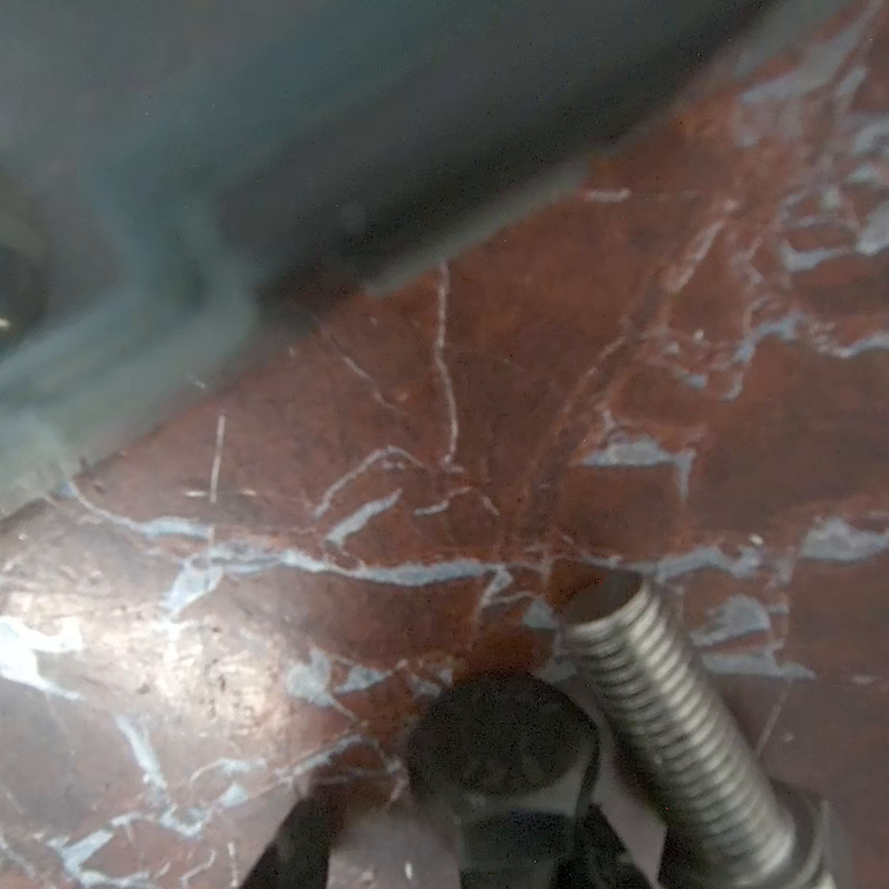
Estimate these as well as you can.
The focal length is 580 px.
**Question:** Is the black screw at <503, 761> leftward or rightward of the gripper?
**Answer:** right

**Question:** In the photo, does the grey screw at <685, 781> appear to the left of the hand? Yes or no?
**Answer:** No

